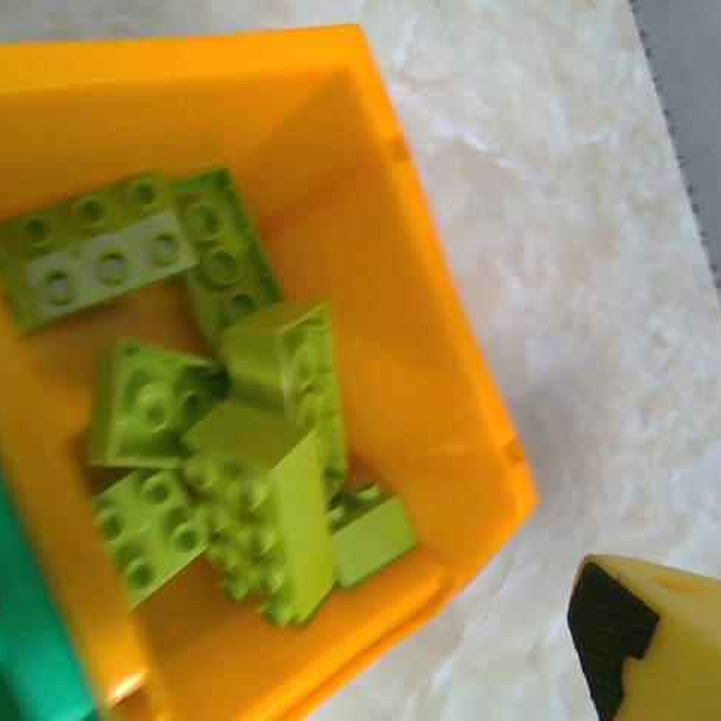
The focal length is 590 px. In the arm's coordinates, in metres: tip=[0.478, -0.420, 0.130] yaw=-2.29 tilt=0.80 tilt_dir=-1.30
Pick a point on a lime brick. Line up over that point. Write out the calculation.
Lime brick: at (251, 469)
Spot straight below the gripper: (132, 535)
Error right in the image: about 0.021 m
Error up in the image: about 0.018 m
Image right, in the arm's axes = (cos(yaw), sin(yaw)) = (cos(-2.29), sin(-2.29)) = (-0.659, -0.752)
Image up, in the arm's axes = (-sin(yaw), cos(yaw)) = (0.752, -0.659)
Move = error right * image right + error up * image up = 0.021 * (-0.659, -0.752) + 0.018 * (0.752, -0.659) = (0.000, -0.028) m
Target = tip + move = (0.478, -0.420) + (0.000, -0.028) = (0.478, -0.448) m
Distance to move = sqrt(0.000^2 + (-0.028)^2) = 0.028 m
Lined up before moving (within 0.02 m)? 0.028 >= 0.02, so no
